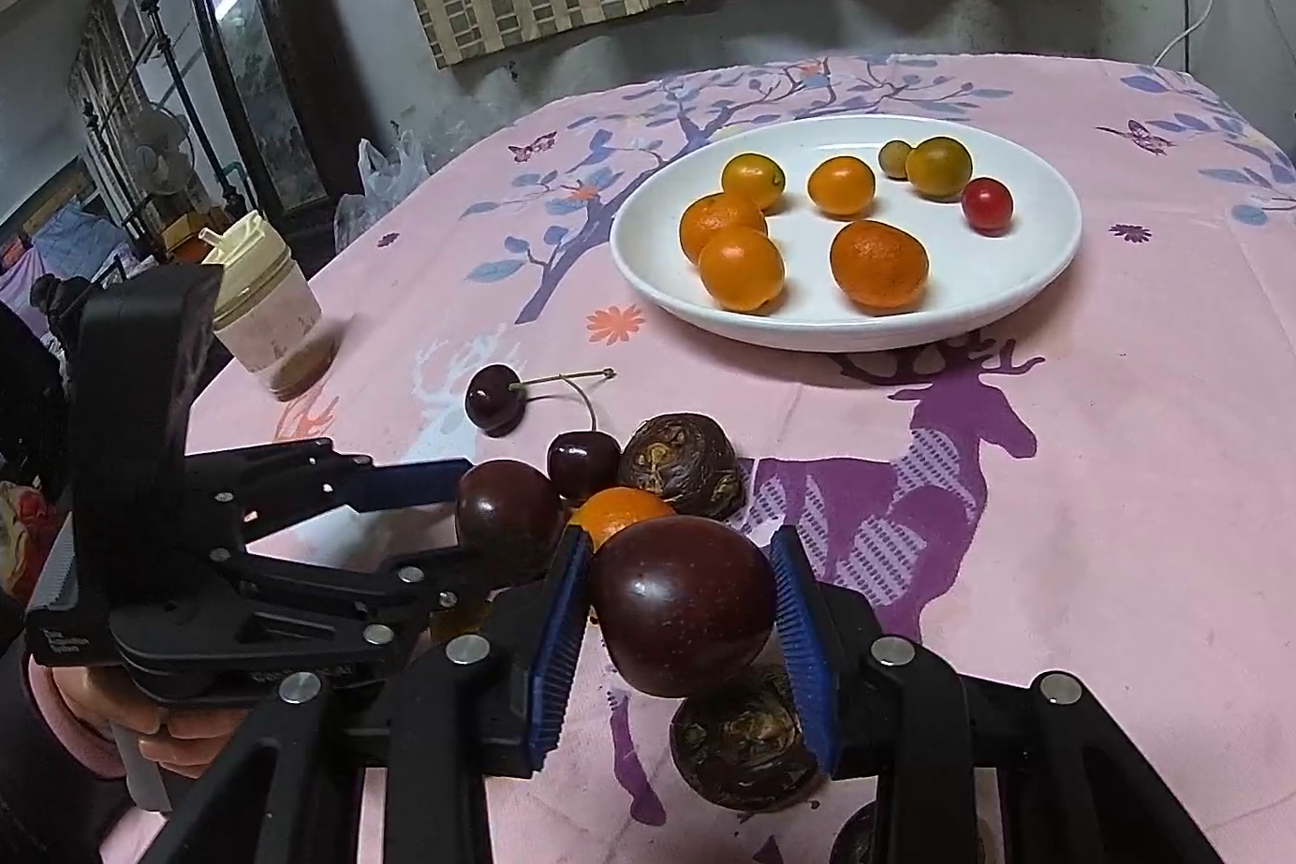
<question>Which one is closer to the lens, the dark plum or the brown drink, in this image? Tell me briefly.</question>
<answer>The dark plum, it seems.</answer>
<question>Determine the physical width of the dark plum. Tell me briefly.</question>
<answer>Roughly 37mm.</answer>
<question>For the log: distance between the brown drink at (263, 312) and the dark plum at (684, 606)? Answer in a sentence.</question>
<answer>It comes to 351mm.</answer>
